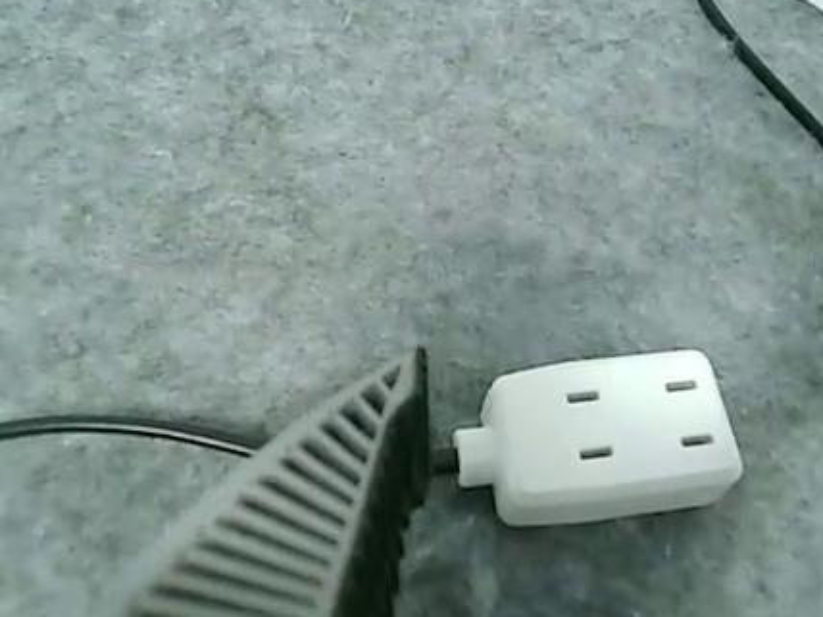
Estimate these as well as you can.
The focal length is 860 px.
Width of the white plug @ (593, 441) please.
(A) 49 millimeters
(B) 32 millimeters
B
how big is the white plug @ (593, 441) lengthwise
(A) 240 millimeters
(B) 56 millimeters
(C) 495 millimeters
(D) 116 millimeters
B
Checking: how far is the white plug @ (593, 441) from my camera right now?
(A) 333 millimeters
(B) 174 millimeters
B
